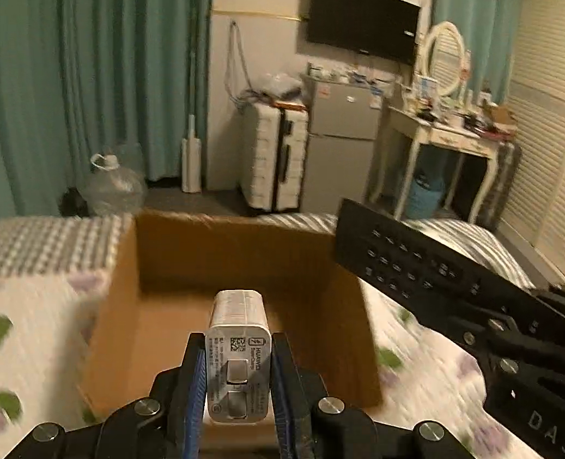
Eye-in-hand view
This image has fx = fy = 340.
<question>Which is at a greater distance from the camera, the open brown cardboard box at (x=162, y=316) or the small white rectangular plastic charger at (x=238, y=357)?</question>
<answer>The open brown cardboard box.</answer>
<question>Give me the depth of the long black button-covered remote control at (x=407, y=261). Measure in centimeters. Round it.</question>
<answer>17 centimeters.</answer>
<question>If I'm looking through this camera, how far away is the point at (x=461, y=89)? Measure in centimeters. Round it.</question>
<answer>198 centimeters.</answer>
